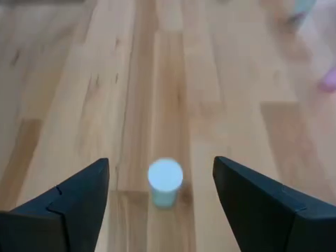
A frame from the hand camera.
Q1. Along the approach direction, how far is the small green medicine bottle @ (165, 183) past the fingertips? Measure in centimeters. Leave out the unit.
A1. 4.5

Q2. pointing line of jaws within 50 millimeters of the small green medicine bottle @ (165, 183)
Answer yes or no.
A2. yes

